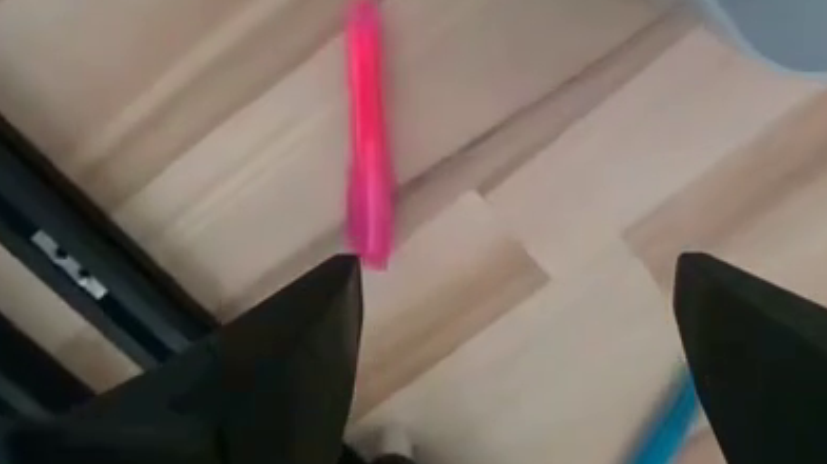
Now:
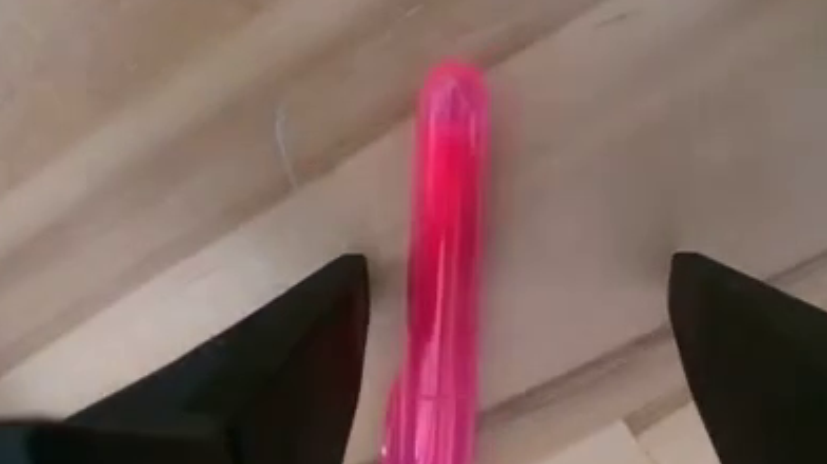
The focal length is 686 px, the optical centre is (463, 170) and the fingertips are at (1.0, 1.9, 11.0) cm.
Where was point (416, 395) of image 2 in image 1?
[362, 170]
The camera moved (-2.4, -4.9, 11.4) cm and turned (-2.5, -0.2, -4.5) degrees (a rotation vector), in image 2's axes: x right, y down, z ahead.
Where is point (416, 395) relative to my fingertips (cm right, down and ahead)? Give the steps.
Match in image 1: (362, 170)
Lens distortion: small
Without the rotation = (362, 170) rotated by (2.5, 0.2, 4.5) degrees = (366, 132)
Shift in y = 132 - 395 = -263 px
Pixels from centre = 132 - 170 = -38 px
Depth = (focal length * move down - pixels from centre * move ahead) / shift = (686 * (-4.9) - (-38) * 11.4) / (-263) = (-3361.4 - (-433.2)) / (-263) = -2928.2 / (-263) = 11.1 cm
Right of the camera = (x - centre x) * depth / focal length = (416 - 463) * 11.1 / 686 = -0.8 cm
Down from the camera = (y - centre y) * depth / focal length = (395 - 170) * 11.1 / 686 = 3.6 cm
Offset = (right, down, depth) - fingertips = (-0.8, 3.6, 11.1) - (1.0, 1.9, 11.0) = (-1.8, 1.7, 0.1) cm
Between the fingers? maybe
